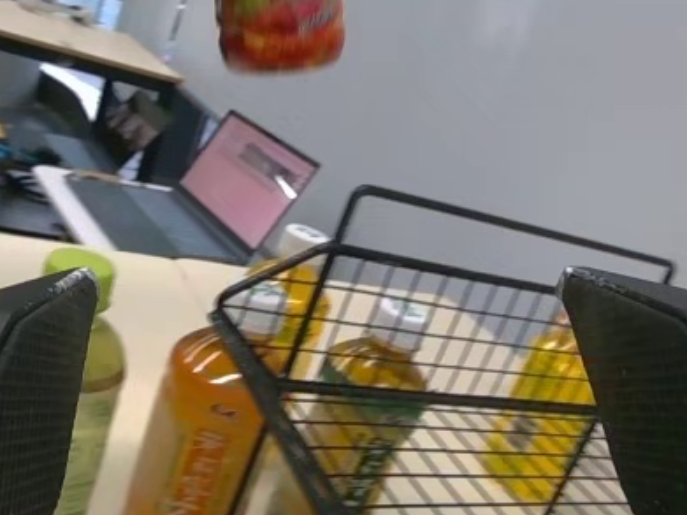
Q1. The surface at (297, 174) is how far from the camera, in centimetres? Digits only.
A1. 121.3

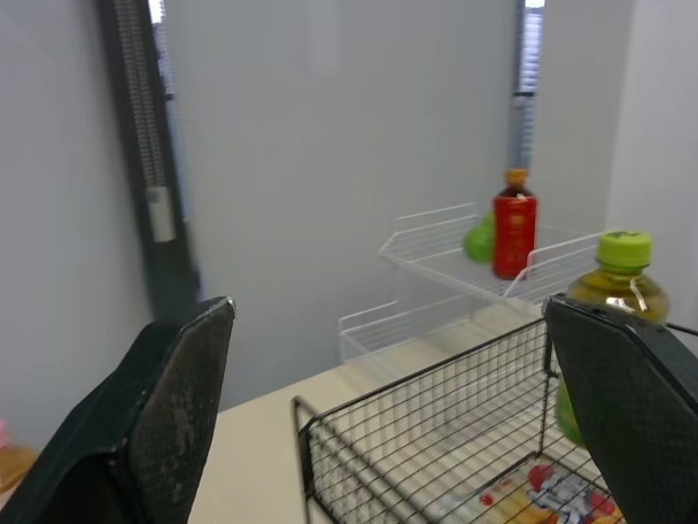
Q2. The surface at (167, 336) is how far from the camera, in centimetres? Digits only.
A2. 7.4

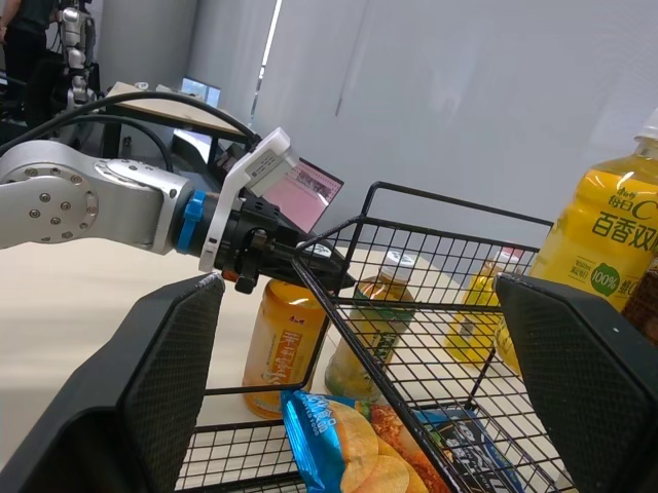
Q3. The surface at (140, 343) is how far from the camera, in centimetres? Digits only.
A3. 6.5

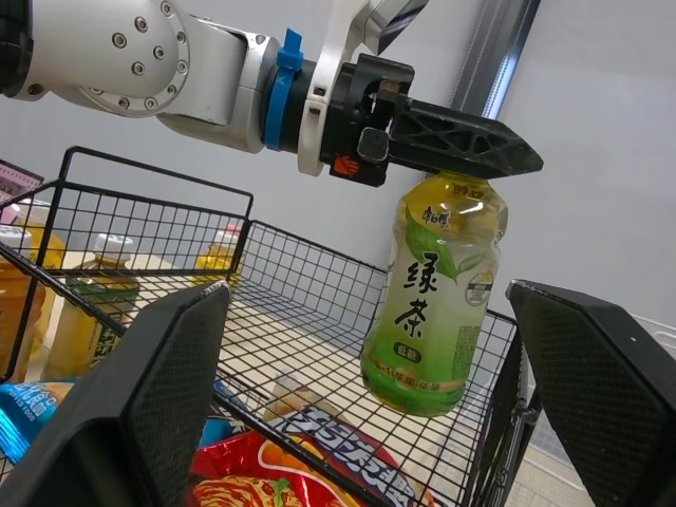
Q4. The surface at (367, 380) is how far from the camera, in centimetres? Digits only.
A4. 23.1

